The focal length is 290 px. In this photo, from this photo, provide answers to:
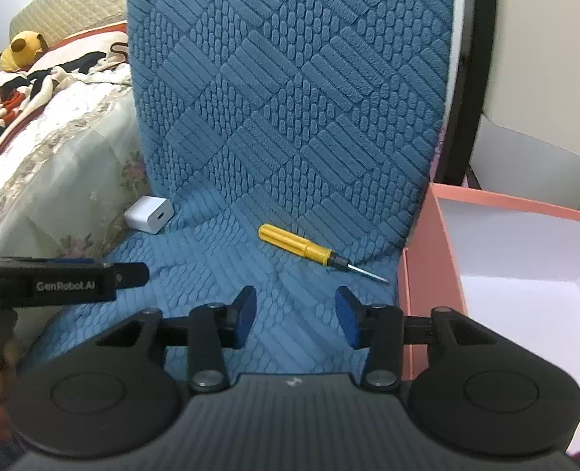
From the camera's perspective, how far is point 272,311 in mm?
288

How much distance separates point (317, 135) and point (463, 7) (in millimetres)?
198

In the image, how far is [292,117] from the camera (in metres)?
0.277

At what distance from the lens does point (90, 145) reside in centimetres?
29.6

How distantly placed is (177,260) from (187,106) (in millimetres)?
183

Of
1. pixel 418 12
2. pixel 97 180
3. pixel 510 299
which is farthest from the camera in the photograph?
pixel 97 180

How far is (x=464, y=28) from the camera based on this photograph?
0.170 metres

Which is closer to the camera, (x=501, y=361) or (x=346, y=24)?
(x=501, y=361)

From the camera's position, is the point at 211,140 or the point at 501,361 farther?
the point at 211,140

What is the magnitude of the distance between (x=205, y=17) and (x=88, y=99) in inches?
9.69

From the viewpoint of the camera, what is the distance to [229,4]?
21.8 cm

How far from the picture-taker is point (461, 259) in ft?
0.940

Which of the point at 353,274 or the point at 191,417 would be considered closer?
the point at 191,417

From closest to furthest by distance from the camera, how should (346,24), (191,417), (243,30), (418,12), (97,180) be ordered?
(191,417)
(418,12)
(346,24)
(243,30)
(97,180)

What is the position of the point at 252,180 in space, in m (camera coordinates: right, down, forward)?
(-0.044, -0.065, 0.338)

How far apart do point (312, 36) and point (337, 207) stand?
18.2 cm

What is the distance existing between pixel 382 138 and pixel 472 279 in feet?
0.657

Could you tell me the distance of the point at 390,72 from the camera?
0.216m

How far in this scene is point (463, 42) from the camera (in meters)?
0.178

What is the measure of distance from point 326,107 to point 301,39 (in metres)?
0.071

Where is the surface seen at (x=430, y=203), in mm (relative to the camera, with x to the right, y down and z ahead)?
(125, -28, 239)

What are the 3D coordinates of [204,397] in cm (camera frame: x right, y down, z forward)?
(-1.7, 3.3, 5.1)

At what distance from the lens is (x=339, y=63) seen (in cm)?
22.7
